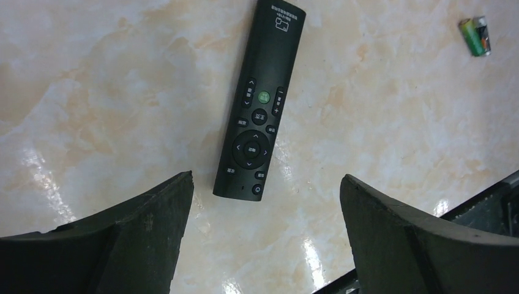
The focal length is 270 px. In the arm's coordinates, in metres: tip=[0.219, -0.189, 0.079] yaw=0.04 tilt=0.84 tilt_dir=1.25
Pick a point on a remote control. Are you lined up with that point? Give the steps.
Remote control: pixel (273, 43)
Where the gripper would land if it went straight down: (238, 166)
Offset right in the image ~ 0.026 m
Offset up in the image ~ 0.090 m
Image right, in the arm's axes = (cos(yaw), sin(yaw)) = (cos(0.04), sin(0.04)) = (0.999, 0.040)
Image up, in the arm's axes = (-sin(yaw), cos(yaw)) = (-0.040, 0.999)
Move = offset right * image right + offset up * image up = 0.026 * (0.999, 0.040) + 0.090 * (-0.040, 0.999) = (0.022, 0.091) m
Target = tip + move = (0.219, -0.189) + (0.022, 0.091) = (0.241, -0.098) m
Length of the move = sqrt(0.022**2 + 0.091**2) = 0.094 m
Lined up (within 0.02 m)? 0.094 >= 0.02, so no
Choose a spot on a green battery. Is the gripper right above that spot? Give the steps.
Green battery: pixel (467, 26)
Where the gripper would land if it went straight down: (238, 166)
Offset right in the image ~ 0.250 m
Offset up in the image ~ 0.133 m
Image right, in the arm's axes = (cos(yaw), sin(yaw)) = (cos(0.04), sin(0.04)) = (0.999, 0.040)
Image up, in the arm's axes = (-sin(yaw), cos(yaw)) = (-0.040, 0.999)
Move = offset right * image right + offset up * image up = 0.250 * (0.999, 0.040) + 0.133 * (-0.040, 0.999) = (0.244, 0.143) m
Target = tip + move = (0.219, -0.189) + (0.244, 0.143) = (0.463, -0.046) m
Length of the move = sqrt(0.244**2 + 0.143**2) = 0.283 m
Lined up (within 0.02 m)? 0.283 >= 0.02, so no
